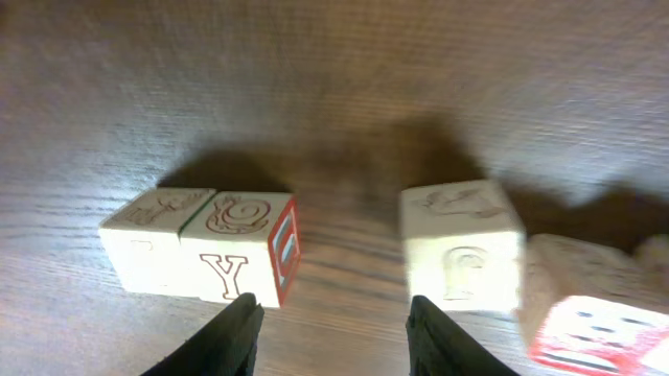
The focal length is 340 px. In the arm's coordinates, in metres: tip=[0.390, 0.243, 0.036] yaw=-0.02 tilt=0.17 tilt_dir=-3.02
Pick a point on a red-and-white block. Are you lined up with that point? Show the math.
Red-and-white block: at (593, 319)
Going straight down, the gripper lands at: (350, 230)
Offset right in the picture ≈ 0.074 m
Offset up in the picture ≈ -0.004 m
Picture right, in the arm's axes = (cos(yaw), sin(yaw)) = (cos(-0.02), sin(-0.02)) = (1.000, -0.020)
Picture up, in the arm's axes = (-sin(yaw), cos(yaw)) = (0.020, 1.000)
Move = offset right · picture right + offset up · picture up = 0.074 · (1.000, -0.020) + (-0.004) · (0.020, 1.000) = (0.074, -0.005) m
Target = tip + move = (0.390, 0.243) + (0.074, -0.005) = (0.464, 0.238) m
Distance to move = √(0.074² + (-0.005)²) = 0.074 m
Lined up (within 0.02 m)? 0.074 ≥ 0.02, so no
